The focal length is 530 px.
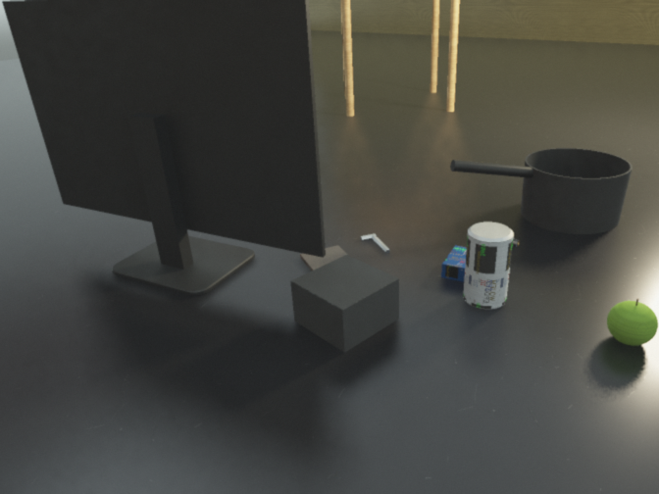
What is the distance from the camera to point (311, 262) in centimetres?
96.1

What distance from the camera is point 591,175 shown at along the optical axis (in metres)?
1.13

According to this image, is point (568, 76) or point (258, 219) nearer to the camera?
point (258, 219)

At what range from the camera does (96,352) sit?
2.531ft

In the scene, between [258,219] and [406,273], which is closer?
[258,219]

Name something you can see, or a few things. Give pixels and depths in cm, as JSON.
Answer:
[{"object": "box", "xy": [345, 301], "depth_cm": 72.0}, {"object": "can", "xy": [487, 265], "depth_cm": 76.8}, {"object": "monitor", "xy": [180, 124], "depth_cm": 85.2}, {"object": "pot", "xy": [566, 194], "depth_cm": 99.2}]

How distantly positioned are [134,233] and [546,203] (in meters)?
0.84

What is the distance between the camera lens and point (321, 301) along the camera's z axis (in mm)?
735

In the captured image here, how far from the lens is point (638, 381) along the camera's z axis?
64.7cm

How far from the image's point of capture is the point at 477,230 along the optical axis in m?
0.78

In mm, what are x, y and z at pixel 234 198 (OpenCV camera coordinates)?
(-152, -78, 863)

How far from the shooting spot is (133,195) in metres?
0.98

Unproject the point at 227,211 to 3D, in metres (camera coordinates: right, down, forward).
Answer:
(-0.169, -0.059, 0.883)

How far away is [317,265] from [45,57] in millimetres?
591

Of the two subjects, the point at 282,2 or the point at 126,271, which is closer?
the point at 282,2

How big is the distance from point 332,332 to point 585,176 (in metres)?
0.74

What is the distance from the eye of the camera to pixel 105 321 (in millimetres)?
840

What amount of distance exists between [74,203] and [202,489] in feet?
2.40
